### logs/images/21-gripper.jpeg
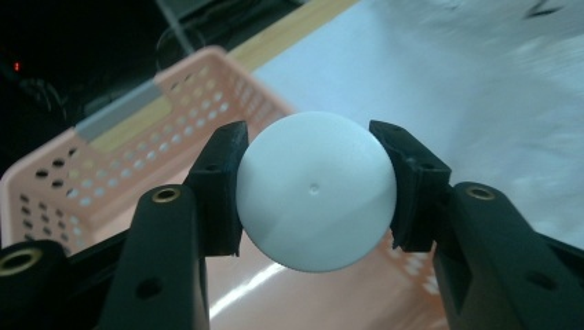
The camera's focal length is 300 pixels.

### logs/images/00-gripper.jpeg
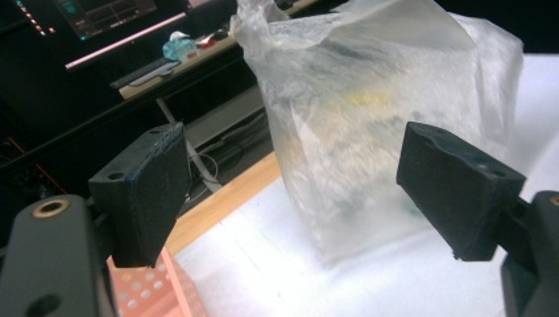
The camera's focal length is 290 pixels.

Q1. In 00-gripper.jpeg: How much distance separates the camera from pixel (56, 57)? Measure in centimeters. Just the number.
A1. 120.0

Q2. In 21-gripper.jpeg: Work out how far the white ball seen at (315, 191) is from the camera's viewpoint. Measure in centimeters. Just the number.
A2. 8.9

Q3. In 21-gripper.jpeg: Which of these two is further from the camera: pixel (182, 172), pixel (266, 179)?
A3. pixel (182, 172)

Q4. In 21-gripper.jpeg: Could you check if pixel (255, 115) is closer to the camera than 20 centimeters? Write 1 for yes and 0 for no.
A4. 0

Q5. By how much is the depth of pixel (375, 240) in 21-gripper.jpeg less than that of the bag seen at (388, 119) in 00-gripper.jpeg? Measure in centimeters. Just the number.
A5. 14.9

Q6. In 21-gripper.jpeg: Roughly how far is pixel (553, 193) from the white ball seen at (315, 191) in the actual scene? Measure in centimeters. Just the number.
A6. 22.8

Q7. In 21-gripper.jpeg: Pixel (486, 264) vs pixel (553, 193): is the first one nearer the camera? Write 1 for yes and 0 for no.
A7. 1

